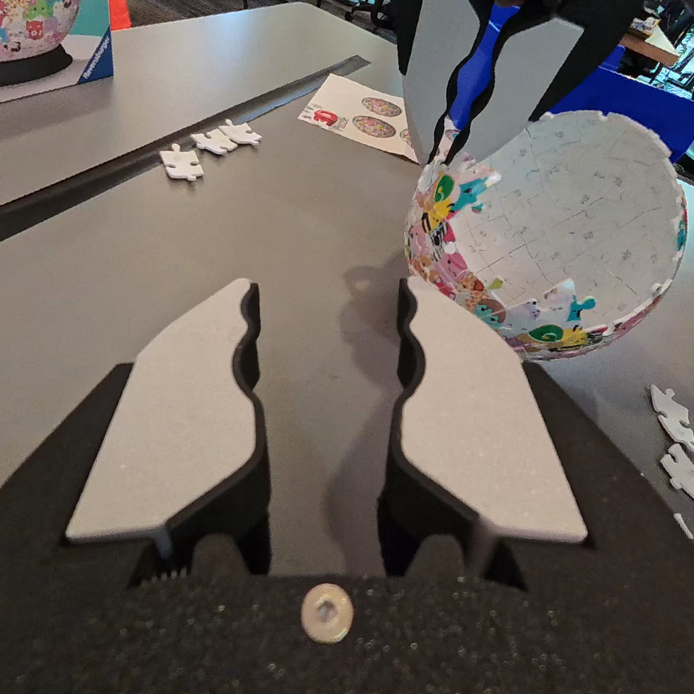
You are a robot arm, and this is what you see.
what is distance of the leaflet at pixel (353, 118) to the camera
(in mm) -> 424 mm.
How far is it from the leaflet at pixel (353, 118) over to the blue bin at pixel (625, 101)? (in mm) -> 303 mm.
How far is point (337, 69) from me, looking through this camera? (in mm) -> 501 mm.
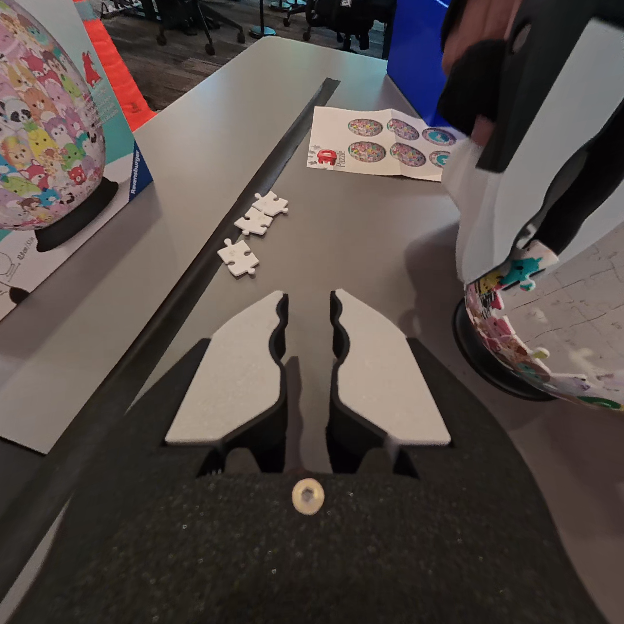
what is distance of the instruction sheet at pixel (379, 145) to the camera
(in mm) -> 329 mm.
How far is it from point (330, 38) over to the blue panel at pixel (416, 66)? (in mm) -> 3046 mm.
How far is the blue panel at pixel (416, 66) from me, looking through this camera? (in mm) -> 371 mm.
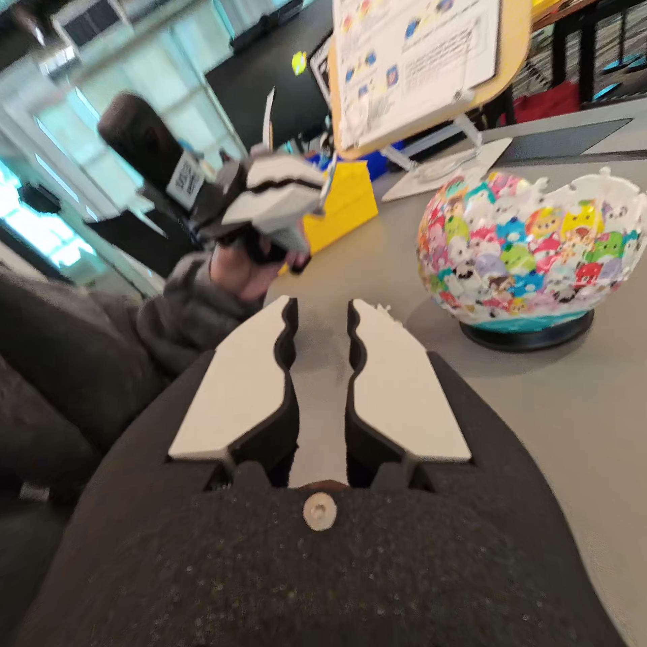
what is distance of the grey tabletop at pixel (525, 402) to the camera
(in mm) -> 180 mm.
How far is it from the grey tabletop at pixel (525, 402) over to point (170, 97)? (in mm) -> 5350 mm.
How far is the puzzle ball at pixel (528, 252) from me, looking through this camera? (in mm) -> 145 mm.
